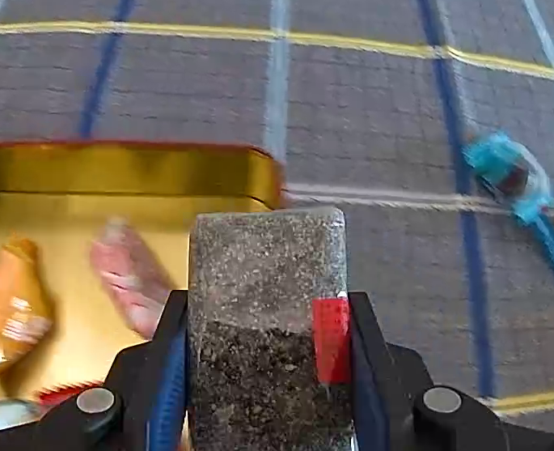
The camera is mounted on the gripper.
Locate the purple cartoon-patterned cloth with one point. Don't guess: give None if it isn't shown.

None

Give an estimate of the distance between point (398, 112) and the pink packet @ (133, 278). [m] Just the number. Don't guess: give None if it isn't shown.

0.177

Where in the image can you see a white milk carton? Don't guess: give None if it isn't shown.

None

